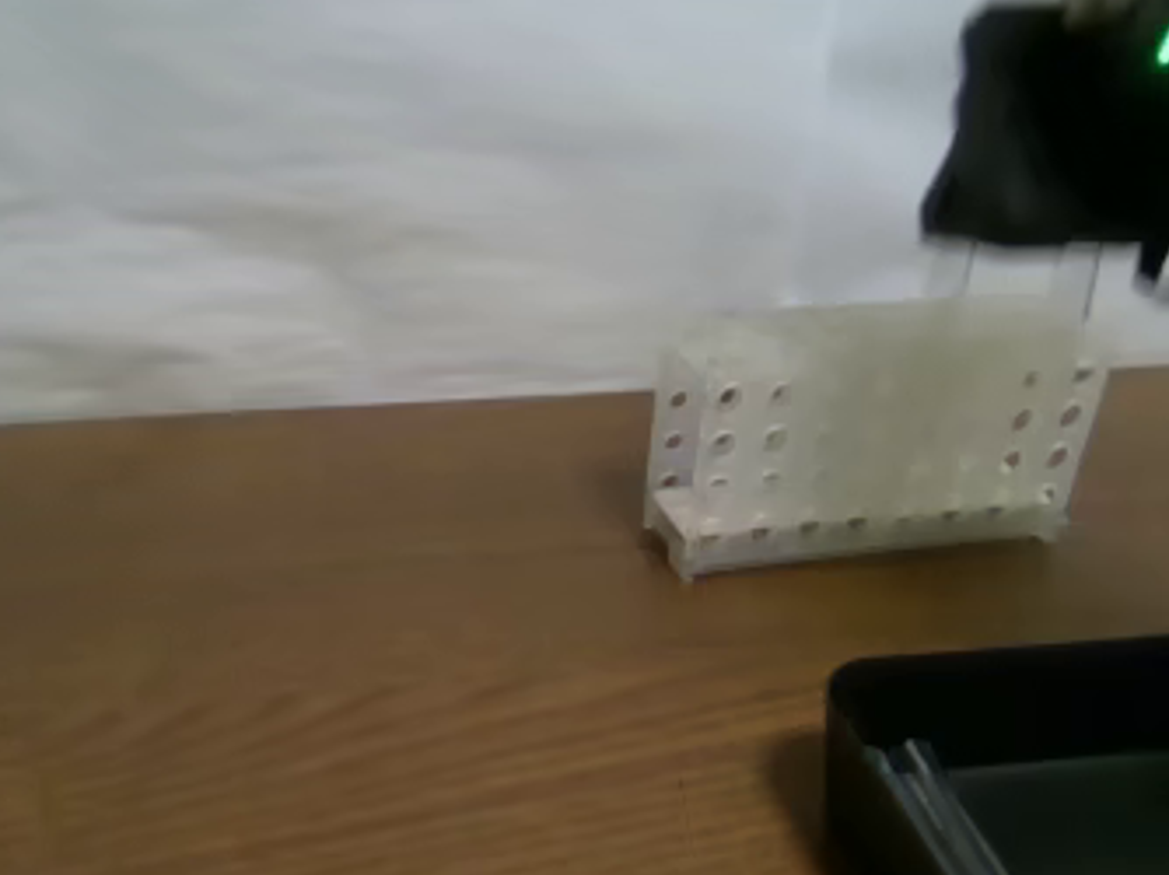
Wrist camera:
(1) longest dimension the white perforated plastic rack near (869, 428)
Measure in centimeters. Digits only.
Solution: 18.8
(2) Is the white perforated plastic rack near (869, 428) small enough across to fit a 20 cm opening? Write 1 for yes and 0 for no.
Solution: 1
